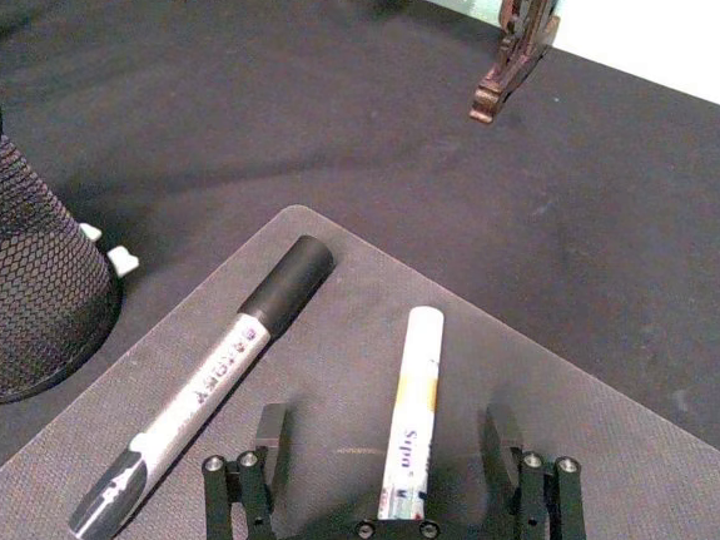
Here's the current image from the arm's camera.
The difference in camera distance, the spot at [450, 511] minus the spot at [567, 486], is 1.8 inches.
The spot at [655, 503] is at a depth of 6.8 inches.
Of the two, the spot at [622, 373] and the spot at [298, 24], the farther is the spot at [298, 24].
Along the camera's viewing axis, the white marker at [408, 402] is 7.1 inches out.
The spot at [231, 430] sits 7.4 inches from the camera.
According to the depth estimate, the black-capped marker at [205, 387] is 7.2 inches from the camera.
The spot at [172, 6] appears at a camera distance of 14.3 inches.
